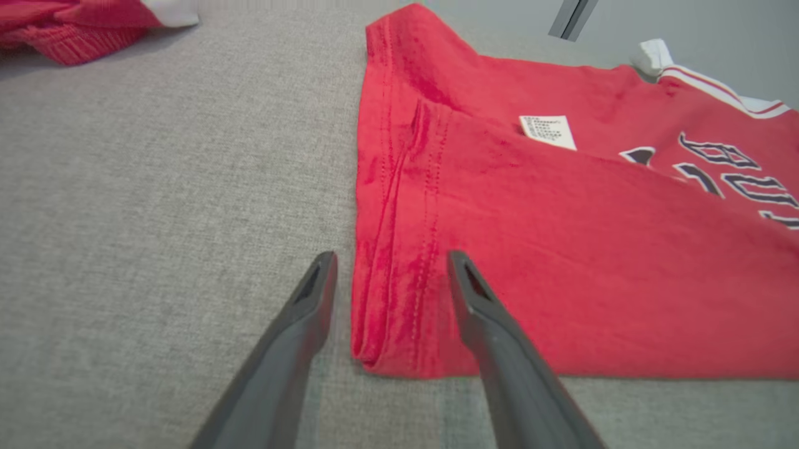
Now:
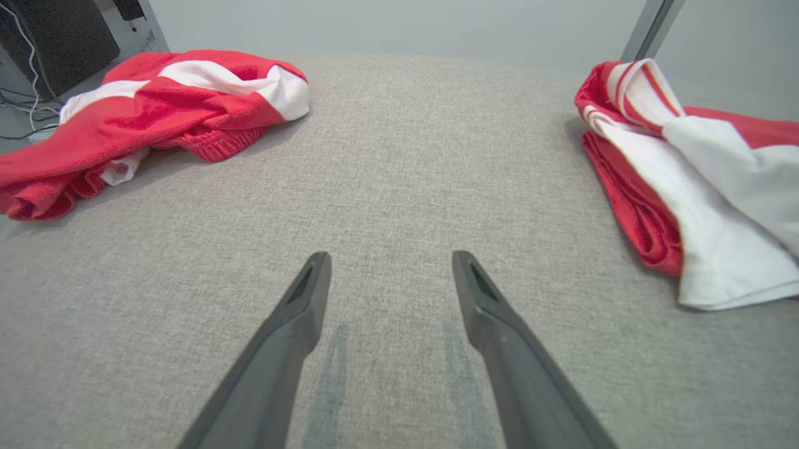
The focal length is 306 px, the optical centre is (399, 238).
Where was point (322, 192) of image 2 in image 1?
[195, 100]
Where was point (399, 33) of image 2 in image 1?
out of view
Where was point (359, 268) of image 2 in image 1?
[225, 177]
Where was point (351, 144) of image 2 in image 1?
[240, 57]
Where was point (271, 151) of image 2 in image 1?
[142, 58]
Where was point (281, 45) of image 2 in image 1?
out of view
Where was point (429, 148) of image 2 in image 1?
[329, 69]
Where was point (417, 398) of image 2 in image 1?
[274, 307]
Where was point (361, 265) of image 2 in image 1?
[228, 175]
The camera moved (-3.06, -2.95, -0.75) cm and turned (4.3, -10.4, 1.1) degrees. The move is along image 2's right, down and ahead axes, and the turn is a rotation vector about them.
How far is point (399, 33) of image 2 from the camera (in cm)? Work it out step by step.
Same point in image 1: out of view, so can't triangulate
Depth by eye ≈ 58.9 cm
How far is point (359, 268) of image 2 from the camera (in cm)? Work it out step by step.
Same point in image 1: (225, 177)
Lens distortion: small
Without the rotation = (225, 177) rotated by (-4.3, 10.4, -1.1) degrees = (293, 207)
Disparity in x = 293 - 359 = -66 px
Pixels from centre = 293 - 399 = -106 px
Depth = (focal length · move right - pixels from centre · move ahead) / disparity = (306 · (-3.06) - (-106) · (-0.75)) / (-66) = (-936.36 - 79.5) / (-66) = -1015.86 / (-66) = 15.4 cm
